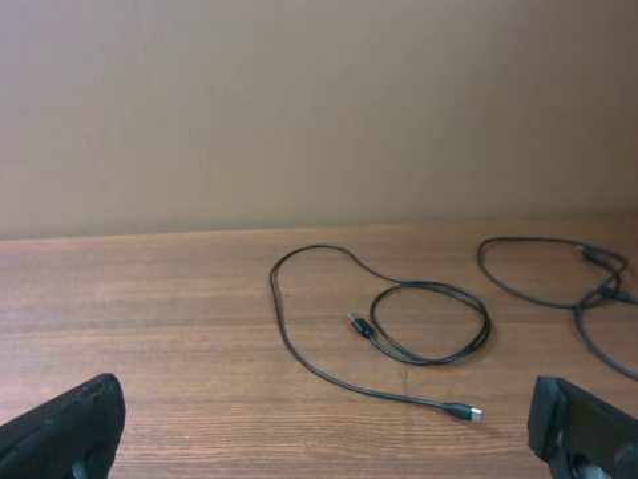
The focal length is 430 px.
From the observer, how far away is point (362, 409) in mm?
325

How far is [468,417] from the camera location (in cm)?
30.4

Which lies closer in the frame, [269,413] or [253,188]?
[269,413]

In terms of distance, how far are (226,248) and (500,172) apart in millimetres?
397

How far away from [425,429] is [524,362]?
114 millimetres

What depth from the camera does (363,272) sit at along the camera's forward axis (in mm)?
505

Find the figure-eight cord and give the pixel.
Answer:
(604, 282)

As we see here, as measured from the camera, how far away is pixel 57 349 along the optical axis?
411 millimetres

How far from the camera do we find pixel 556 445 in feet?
0.282

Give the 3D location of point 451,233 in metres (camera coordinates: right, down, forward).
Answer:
(0.181, -0.008, 0.583)

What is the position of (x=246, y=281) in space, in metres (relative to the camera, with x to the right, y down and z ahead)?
(-0.083, 0.048, 0.503)

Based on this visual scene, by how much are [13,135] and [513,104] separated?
67.8 centimetres

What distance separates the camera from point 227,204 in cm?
63.6

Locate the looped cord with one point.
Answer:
[471,415]

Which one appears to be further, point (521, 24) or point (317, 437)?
point (521, 24)

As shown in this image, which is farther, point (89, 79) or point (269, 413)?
point (89, 79)

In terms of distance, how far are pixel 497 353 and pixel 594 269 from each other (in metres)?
0.204

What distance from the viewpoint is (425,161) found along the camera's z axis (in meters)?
0.601

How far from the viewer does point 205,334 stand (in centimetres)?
41.8
